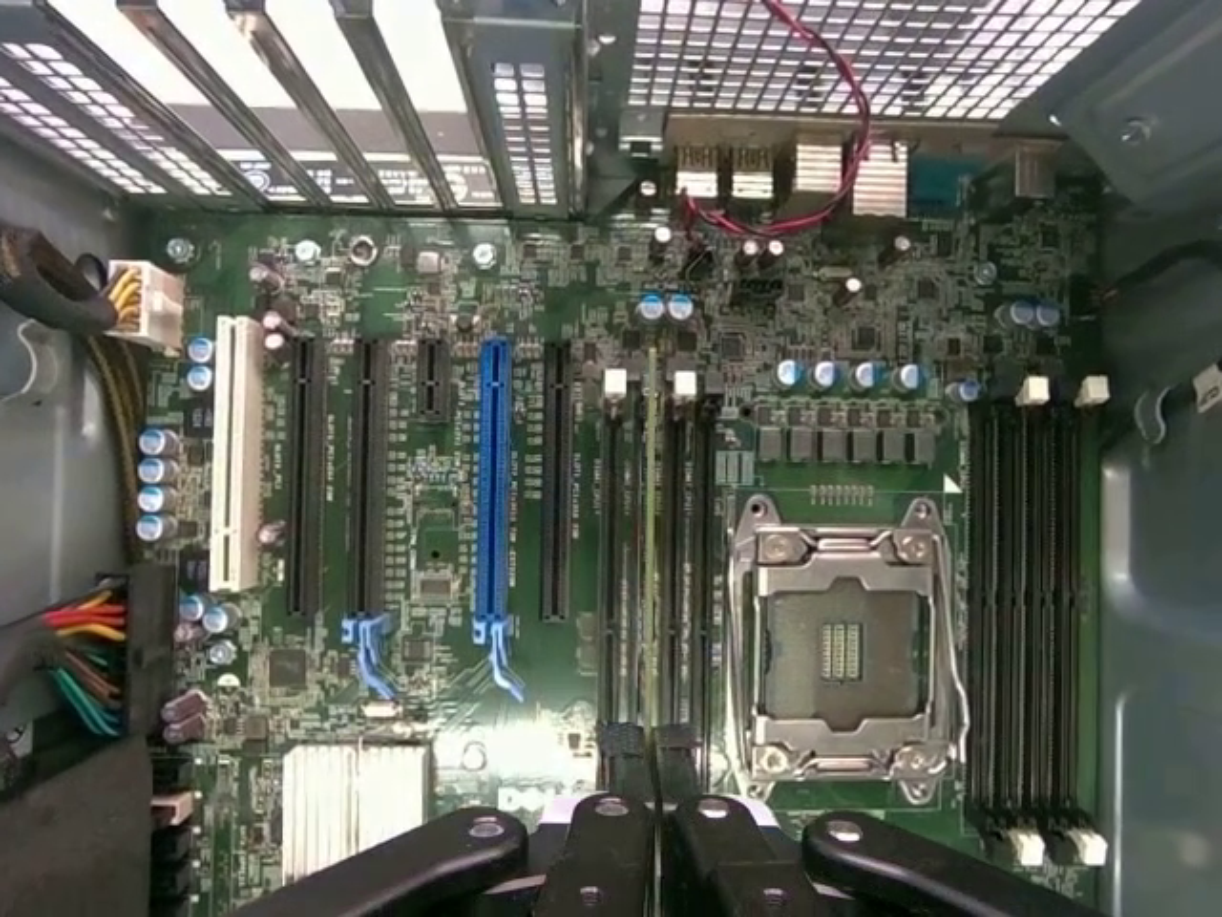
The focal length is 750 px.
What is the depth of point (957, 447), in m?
0.256
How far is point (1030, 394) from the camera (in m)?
0.238
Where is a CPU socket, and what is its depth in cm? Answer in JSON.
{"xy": [846, 686], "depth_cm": 25.0}
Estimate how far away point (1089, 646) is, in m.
0.255
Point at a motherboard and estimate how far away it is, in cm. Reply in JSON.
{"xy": [503, 488], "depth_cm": 24.5}
